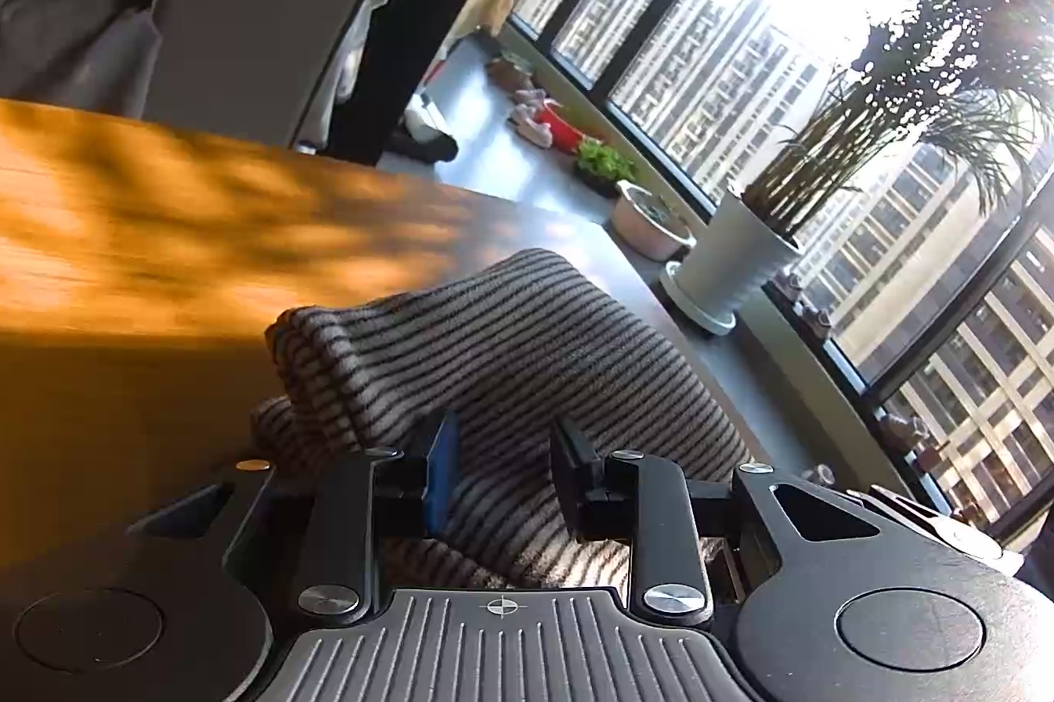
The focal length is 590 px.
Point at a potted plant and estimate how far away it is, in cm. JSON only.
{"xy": [600, 165], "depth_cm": 235.5}
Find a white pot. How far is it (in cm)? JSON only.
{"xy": [739, 253], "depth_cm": 171.2}
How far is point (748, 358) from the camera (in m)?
1.830
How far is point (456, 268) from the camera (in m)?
0.331
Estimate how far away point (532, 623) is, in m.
0.058
